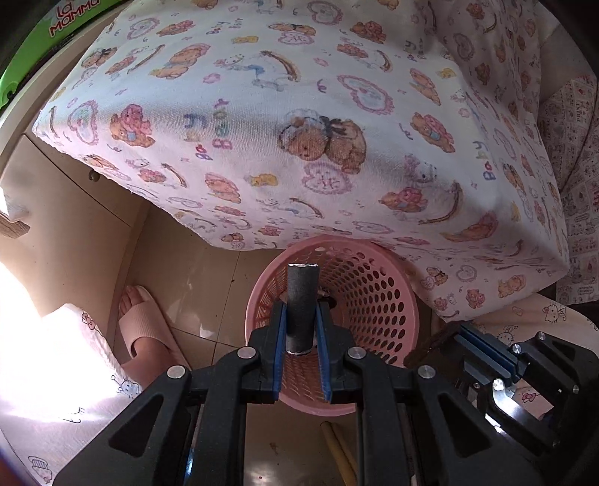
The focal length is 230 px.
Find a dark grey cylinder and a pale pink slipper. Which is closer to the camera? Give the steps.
Dark grey cylinder: at (302, 277), depth ≈ 11.6 cm
Pale pink slipper: at (142, 321), depth ≈ 35.9 cm
Comparison: 11.6 < 35.9
Closer to the camera: dark grey cylinder
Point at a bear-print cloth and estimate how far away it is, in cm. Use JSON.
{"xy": [273, 123], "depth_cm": 8.5}
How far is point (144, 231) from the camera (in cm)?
46.0
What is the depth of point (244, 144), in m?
0.090
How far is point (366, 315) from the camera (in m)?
0.414
